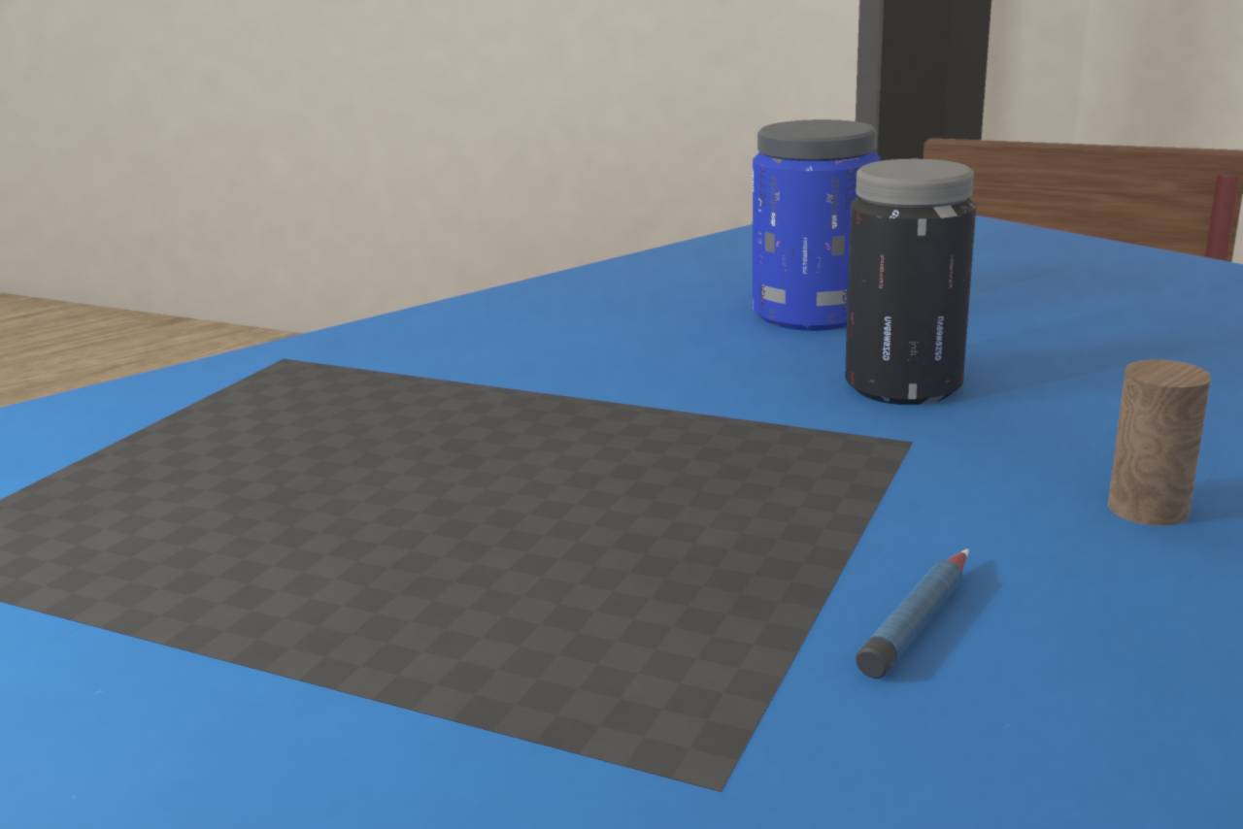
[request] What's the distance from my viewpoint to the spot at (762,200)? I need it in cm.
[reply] The depth is 79.4 centimeters.
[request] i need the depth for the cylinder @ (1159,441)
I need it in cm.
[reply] The cylinder @ (1159,441) sits about 52.6 centimeters away.
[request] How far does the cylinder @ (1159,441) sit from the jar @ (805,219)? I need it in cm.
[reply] The distance is about 31.0 centimeters.
